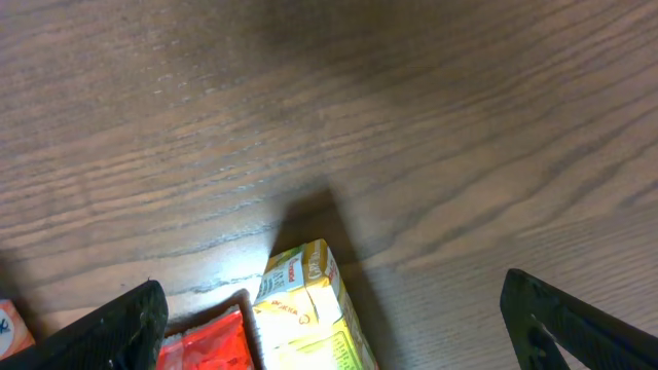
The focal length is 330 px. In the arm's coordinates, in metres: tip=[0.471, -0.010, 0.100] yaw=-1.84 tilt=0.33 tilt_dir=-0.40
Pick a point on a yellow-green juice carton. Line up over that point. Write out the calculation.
Yellow-green juice carton: pixel (307, 298)
Spot straight below the gripper: (318, 224)
Offset right in the image ≈ -0.006 m
Offset up in the image ≈ -0.022 m
Image right, in the arm's axes = (cos(yaw), sin(yaw)) = (cos(-1.84), sin(-1.84)) = (-0.266, -0.964)
Image up, in the arm's axes = (-sin(yaw), cos(yaw)) = (0.964, -0.266)
Move = offset right × image right + offset up × image up = -0.006 × (-0.266, -0.964) + (-0.022) × (0.964, -0.266) = (-0.020, 0.012) m
Goal = tip + move = (0.471, -0.010) + (-0.020, 0.012) = (0.451, 0.002) m
Distance to move = √((-0.020)² + 0.012²) = 0.023 m
Lined up already (within 0.02 m)? 0.023 ≥ 0.02, so no
